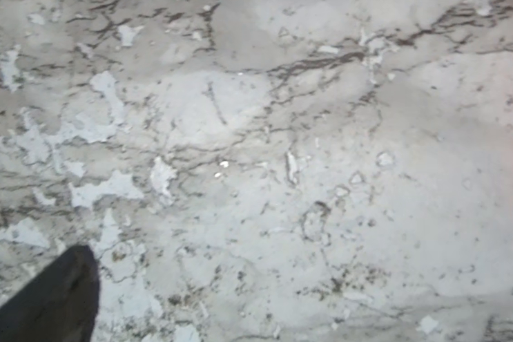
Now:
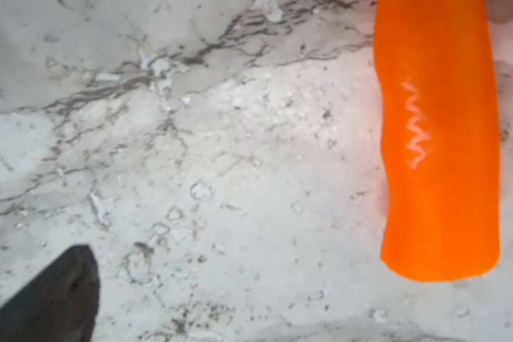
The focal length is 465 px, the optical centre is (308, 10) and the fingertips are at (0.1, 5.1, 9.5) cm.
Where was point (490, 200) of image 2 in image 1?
out of view
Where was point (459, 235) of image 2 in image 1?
out of view
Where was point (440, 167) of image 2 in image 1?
out of view
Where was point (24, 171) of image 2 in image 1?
[235, 125]
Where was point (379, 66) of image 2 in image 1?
out of view
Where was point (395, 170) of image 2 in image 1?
out of view
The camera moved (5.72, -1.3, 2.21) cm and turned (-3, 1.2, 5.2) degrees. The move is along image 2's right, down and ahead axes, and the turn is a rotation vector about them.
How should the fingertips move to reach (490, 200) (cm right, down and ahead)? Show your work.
Match in image 1: out of view, so can't triangulate
Depth by eye ≈ 11.6 cm
Right of the camera ≈ 4.5 cm
Down from the camera ≈ 4.4 cm
Offset = (right, down, depth) − fingertips = (4.5, 4.4, 11.6) − (0.1, 5.1, 9.5) = (4.4, -0.7, 2.1) cm
If I closed now, would that point be between the fingertips? no
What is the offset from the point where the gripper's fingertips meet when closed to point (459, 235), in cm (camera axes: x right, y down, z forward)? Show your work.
Match in image 1: out of view, so can't triangulate
Depth by eye ≈ 11.7 cm
Right of the camera ≈ 3.8 cm
Down from the camera ≈ 5.3 cm
Offset = (right, down, depth) − fingertips = (3.8, 5.3, 11.7) − (0.1, 5.1, 9.5) = (3.7, 0.2, 2.2) cm
If I closed now, would that point be between the fingertips? no
